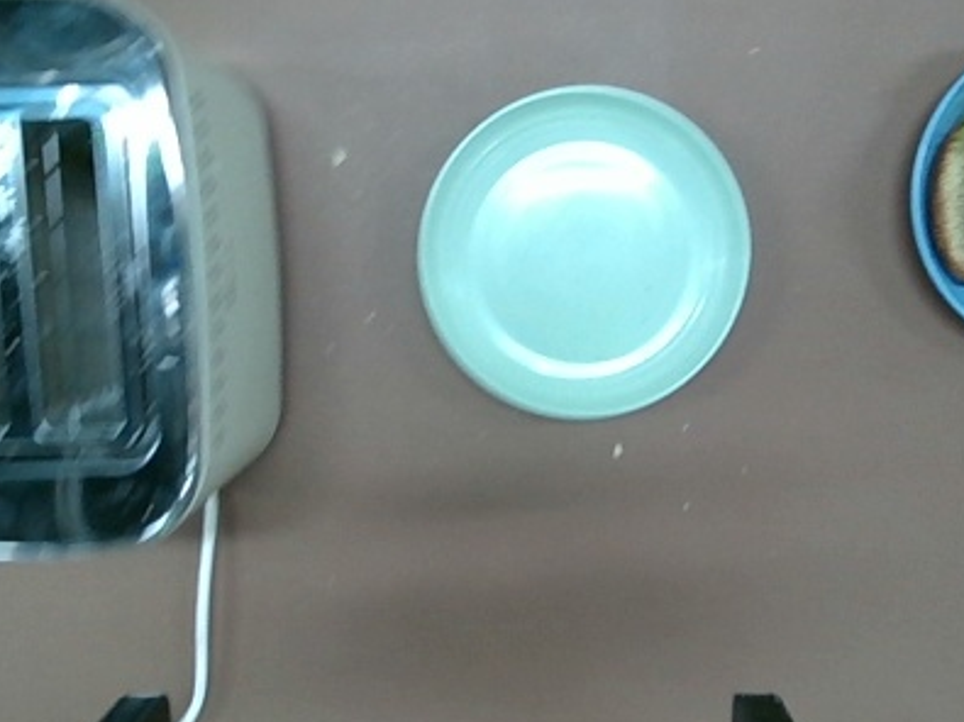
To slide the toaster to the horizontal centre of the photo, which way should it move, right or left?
Right.
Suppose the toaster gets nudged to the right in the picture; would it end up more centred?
Yes.
